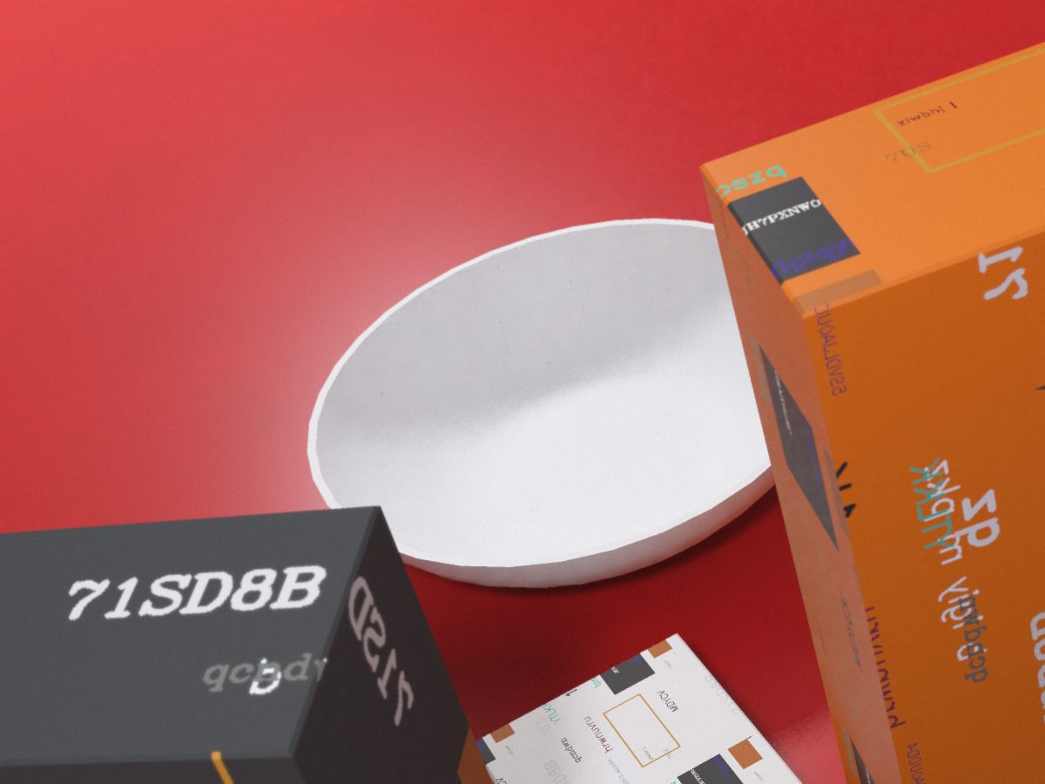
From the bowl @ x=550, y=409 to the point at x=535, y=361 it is 2.4 cm.
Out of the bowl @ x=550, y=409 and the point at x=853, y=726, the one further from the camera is the bowl @ x=550, y=409.
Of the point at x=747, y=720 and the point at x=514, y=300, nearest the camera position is the point at x=747, y=720.
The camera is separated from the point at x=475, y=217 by 84.1 cm.
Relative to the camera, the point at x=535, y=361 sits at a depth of 72.5 cm.
